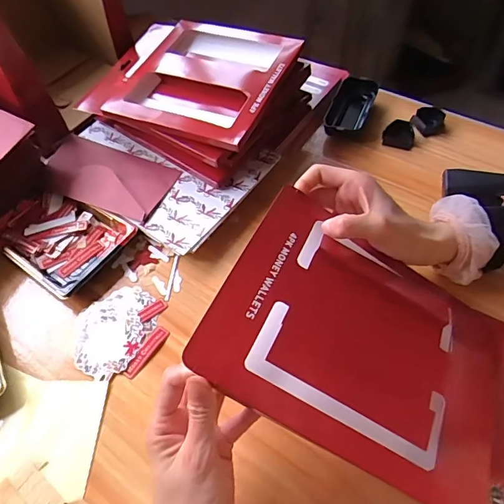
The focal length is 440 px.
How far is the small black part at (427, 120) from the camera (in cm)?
57.8
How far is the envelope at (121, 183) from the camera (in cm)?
54.5
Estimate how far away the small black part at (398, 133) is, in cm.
56.7
